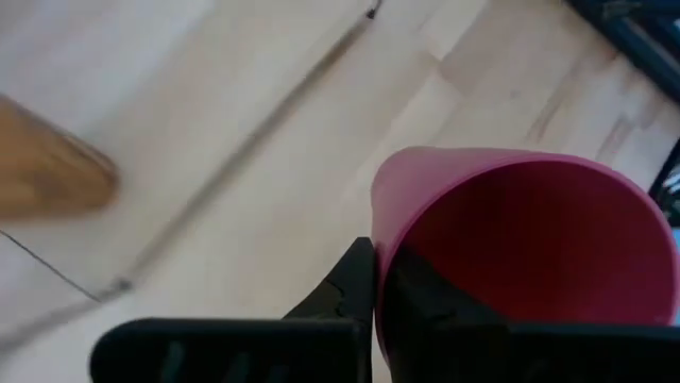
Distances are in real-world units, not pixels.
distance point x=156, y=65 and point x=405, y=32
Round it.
28 centimeters.
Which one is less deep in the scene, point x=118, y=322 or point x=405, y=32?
Point x=118, y=322.
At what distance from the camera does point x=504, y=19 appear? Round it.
44 centimeters.
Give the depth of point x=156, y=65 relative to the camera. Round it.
31 centimeters.
